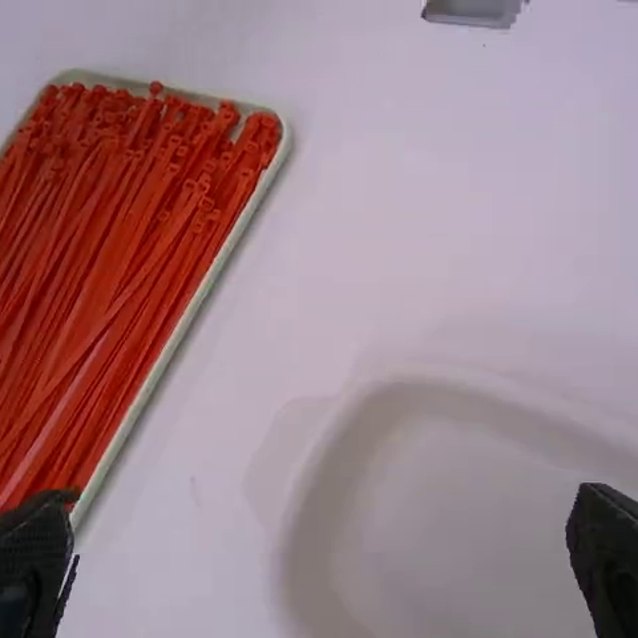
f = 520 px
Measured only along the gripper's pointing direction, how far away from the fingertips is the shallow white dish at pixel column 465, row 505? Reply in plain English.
The gripper's remaining advance to be level with the shallow white dish at pixel column 465, row 505 is 11.3 cm.
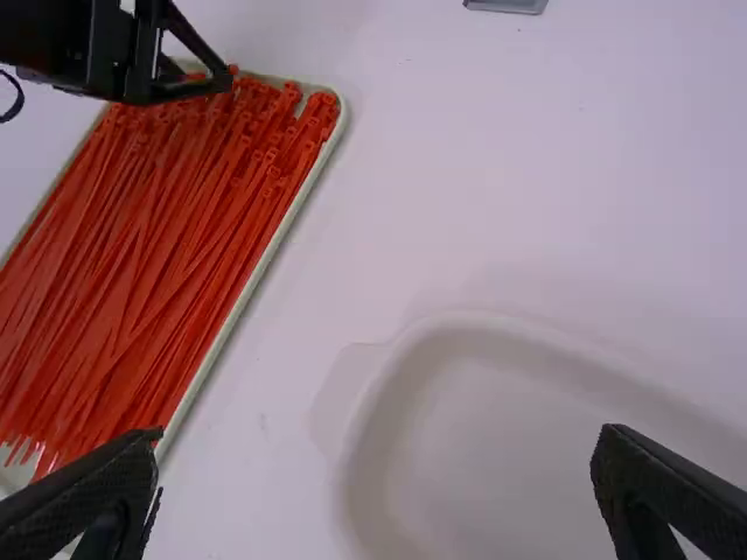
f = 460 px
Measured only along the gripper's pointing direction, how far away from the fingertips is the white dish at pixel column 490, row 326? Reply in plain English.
The gripper's remaining advance to be level with the white dish at pixel column 490, row 326 is 13.0 cm.
